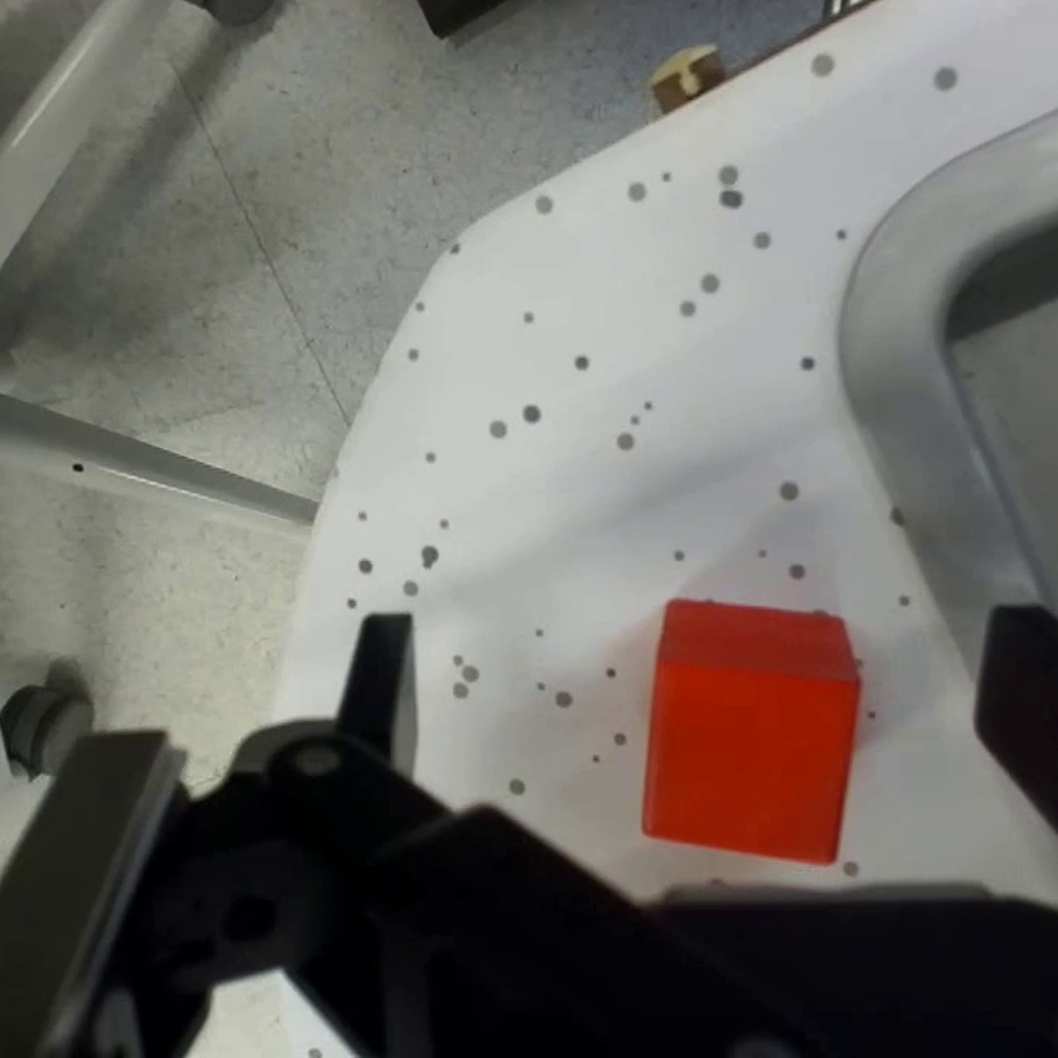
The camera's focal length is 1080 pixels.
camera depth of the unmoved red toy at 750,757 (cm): 15
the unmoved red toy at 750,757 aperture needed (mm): 28
